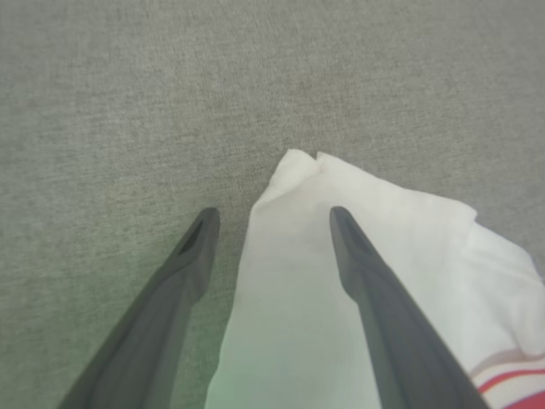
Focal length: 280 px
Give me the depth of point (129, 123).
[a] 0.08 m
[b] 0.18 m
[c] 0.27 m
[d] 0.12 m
[d]
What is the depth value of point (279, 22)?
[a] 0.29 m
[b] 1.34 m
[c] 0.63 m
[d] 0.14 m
[d]
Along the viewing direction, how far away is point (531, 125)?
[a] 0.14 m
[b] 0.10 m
[a]
